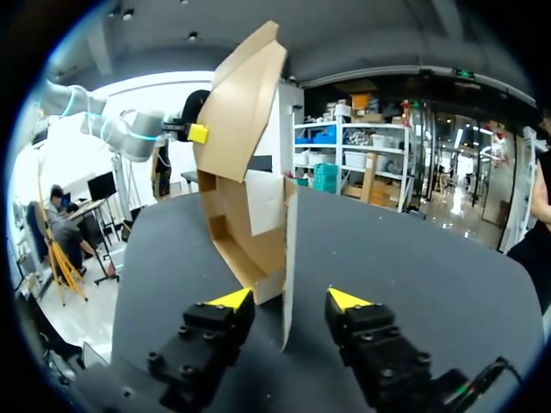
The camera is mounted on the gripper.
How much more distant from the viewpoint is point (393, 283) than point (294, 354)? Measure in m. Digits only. 0.080
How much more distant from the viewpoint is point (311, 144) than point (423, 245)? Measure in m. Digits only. 2.826
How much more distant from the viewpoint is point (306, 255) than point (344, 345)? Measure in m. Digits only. 0.219
